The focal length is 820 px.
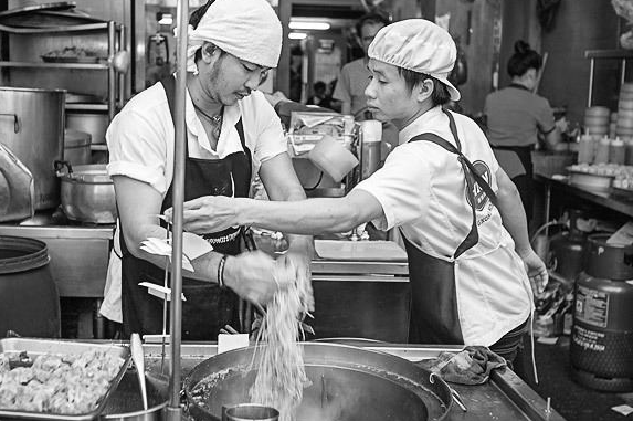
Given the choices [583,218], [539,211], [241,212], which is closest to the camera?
[241,212]

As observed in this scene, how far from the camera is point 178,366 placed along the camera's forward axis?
51.2 inches

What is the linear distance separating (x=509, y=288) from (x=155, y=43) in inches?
253

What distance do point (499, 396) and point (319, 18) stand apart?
650 inches

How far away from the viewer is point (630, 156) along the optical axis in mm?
6218

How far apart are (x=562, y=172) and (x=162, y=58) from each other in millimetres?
4158

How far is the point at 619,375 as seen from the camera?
4.91 meters

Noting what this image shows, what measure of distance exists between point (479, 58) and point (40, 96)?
5.89m

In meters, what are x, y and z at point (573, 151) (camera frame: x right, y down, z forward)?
(2.23, -0.51, 7.17)

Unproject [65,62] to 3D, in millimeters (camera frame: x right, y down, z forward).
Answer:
(-1539, -908, 4988)

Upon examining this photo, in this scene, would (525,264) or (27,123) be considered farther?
(27,123)

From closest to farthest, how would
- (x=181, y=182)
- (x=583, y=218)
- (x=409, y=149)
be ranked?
(x=181, y=182), (x=409, y=149), (x=583, y=218)

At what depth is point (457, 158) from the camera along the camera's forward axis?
2.39m

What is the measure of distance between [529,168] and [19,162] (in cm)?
430

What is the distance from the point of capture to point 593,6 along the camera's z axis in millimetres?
7538

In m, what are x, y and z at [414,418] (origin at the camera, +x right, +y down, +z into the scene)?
(0.21, 0.45, 1.79)

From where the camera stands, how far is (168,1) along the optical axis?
9300 mm

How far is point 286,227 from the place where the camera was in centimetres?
210

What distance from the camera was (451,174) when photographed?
7.80ft

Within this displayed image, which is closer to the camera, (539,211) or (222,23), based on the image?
(222,23)

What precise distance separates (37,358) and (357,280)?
1.88m

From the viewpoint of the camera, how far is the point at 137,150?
230 centimetres

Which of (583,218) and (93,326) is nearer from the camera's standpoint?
(93,326)
